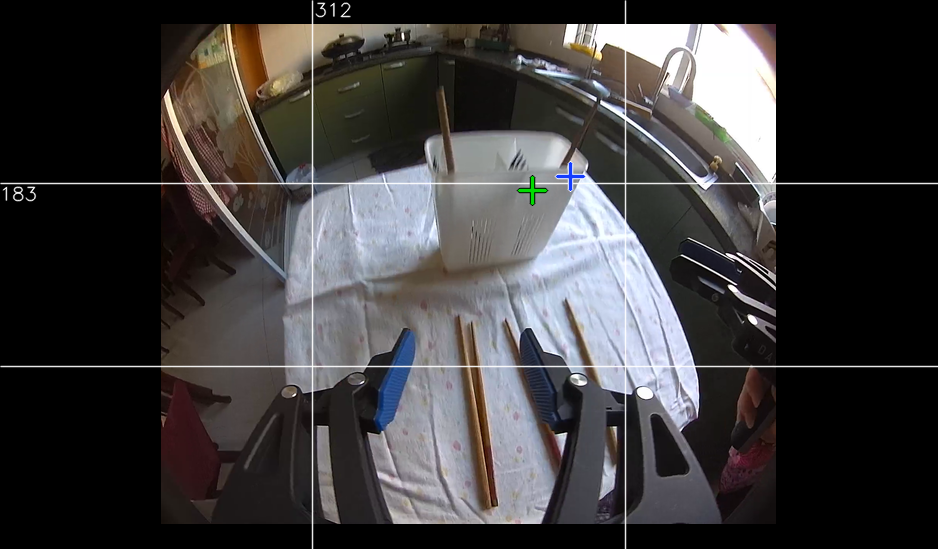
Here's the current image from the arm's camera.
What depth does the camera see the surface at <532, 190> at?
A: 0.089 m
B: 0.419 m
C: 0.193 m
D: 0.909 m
C: 0.193 m
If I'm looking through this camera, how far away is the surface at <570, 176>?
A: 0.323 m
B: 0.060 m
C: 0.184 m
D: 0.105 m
C: 0.184 m
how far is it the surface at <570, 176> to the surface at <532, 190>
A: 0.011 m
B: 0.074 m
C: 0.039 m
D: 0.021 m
C: 0.039 m
